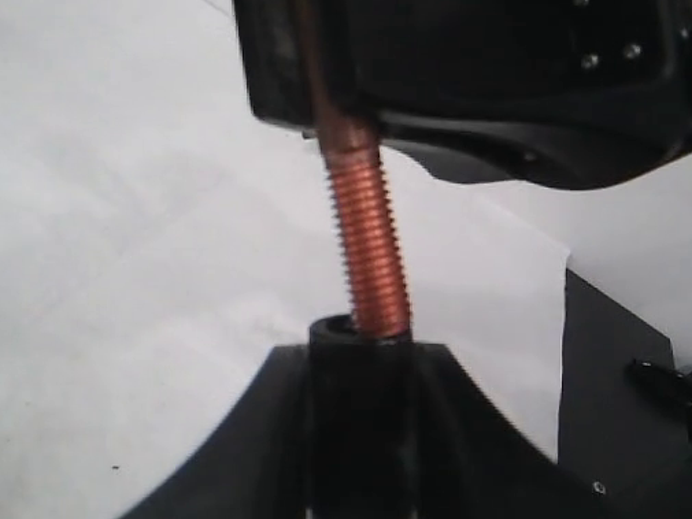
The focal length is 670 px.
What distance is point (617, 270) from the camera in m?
0.62

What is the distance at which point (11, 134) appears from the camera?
1.306ft

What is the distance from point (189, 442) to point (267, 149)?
0.847 feet

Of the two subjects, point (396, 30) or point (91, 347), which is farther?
point (91, 347)

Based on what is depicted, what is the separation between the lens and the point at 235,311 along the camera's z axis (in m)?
0.39

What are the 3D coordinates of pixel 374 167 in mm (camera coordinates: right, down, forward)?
(5, -15, 106)

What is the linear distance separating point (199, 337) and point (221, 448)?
28.9 cm

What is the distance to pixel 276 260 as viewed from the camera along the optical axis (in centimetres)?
43.7

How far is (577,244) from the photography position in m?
0.62

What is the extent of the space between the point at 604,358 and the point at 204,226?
330 millimetres

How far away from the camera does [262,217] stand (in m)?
0.46

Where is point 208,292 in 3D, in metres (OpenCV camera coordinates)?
(-0.079, 0.019, 0.392)

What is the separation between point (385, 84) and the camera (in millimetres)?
104

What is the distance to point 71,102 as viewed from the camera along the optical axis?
0.45 m

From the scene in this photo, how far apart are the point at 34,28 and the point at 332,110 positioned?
1.507 feet

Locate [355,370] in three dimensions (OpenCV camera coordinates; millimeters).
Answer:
(1, 16, 102)

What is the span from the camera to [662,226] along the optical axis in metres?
0.59

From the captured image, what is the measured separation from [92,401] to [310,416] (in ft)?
0.78

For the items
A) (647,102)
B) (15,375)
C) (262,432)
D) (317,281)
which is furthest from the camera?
(317,281)

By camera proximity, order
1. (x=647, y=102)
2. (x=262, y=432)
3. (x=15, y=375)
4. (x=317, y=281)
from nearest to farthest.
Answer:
(x=262, y=432)
(x=647, y=102)
(x=15, y=375)
(x=317, y=281)

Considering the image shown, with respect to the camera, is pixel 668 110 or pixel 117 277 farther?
pixel 117 277

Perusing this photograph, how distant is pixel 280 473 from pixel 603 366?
1.635ft
